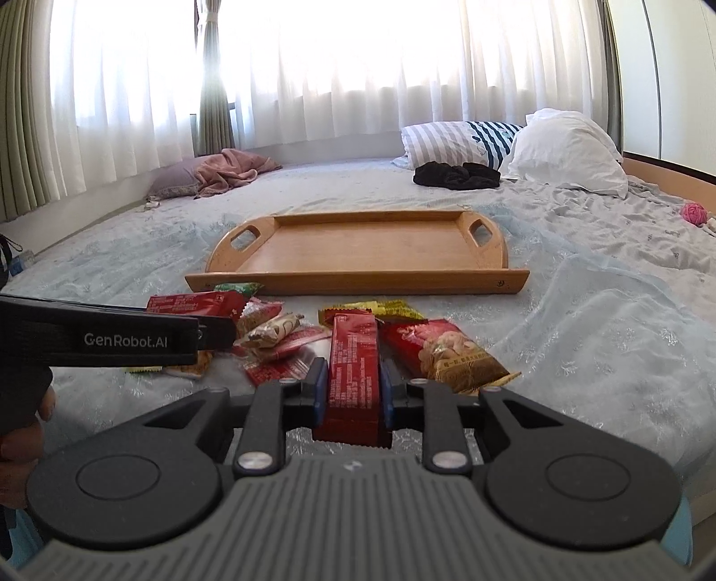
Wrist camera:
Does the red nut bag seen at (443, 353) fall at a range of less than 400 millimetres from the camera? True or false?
True.

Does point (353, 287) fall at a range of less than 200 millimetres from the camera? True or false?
False.

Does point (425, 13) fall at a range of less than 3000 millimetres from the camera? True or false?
True.

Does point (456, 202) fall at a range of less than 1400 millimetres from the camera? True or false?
True.

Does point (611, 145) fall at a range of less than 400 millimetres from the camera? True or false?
False.

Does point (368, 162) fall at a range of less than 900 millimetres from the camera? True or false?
False.

